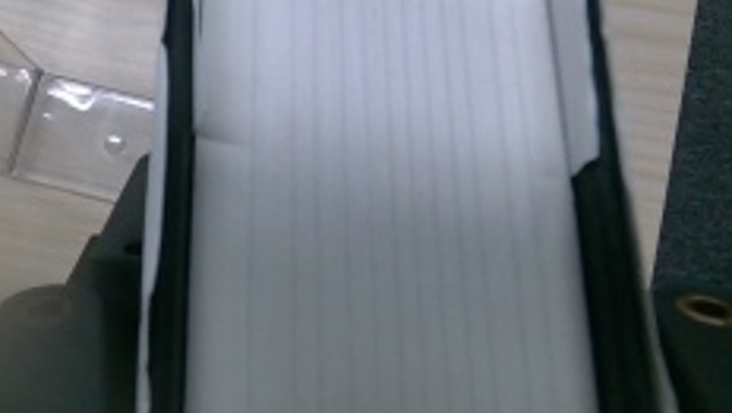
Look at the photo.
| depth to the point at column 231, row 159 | 0.07 meters |
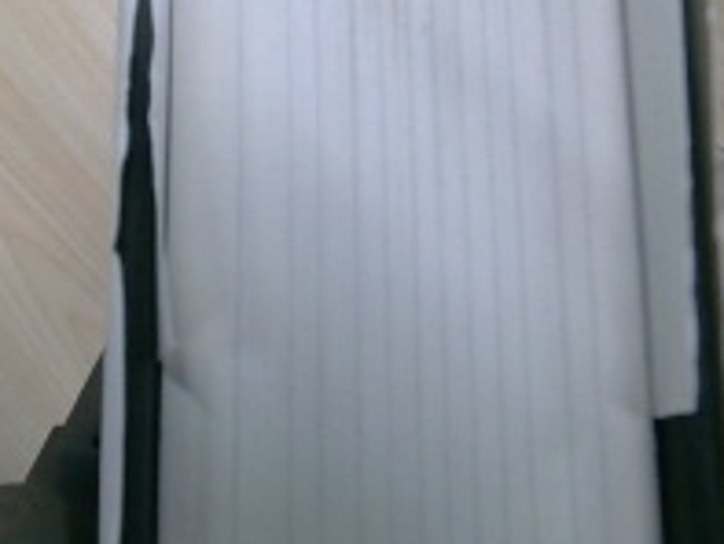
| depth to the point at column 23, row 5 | 0.29 meters |
